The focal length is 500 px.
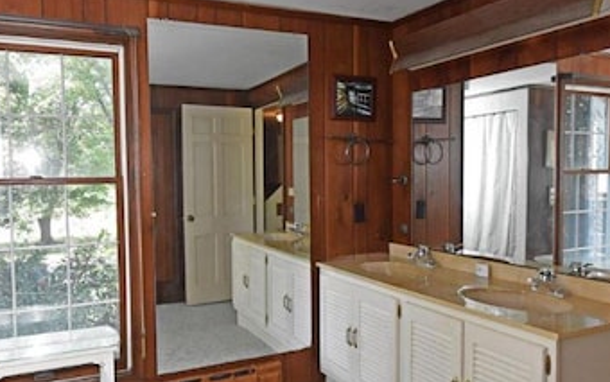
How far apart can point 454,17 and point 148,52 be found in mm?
1729

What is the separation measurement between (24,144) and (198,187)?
95 cm

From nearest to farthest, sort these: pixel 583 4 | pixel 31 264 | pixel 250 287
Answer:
pixel 583 4
pixel 31 264
pixel 250 287

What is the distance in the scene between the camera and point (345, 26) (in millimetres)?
3216

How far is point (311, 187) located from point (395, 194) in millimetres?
620

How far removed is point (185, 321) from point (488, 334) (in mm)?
1645

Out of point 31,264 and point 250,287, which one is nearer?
point 31,264

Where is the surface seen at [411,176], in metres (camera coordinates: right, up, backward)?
(0.68, 0.10, -3.31)

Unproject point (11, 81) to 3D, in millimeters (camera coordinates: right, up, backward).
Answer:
(-1507, 560, -2416)

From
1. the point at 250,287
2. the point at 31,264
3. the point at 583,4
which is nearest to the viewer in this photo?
the point at 583,4

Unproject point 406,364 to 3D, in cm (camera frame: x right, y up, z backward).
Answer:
(48, -85, -252)

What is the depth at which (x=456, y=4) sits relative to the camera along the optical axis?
291 centimetres

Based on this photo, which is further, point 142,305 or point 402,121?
point 402,121

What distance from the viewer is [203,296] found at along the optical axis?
2.95 m

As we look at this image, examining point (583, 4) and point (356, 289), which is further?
point (356, 289)

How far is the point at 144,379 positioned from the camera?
107 inches

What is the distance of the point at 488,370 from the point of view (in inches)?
81.9

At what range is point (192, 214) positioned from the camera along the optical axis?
2863mm

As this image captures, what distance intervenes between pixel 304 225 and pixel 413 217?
0.72 metres

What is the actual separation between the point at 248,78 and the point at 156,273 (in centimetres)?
127

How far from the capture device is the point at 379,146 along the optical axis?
3383 millimetres

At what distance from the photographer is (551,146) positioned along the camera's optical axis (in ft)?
8.31

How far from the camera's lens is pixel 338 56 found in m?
3.21
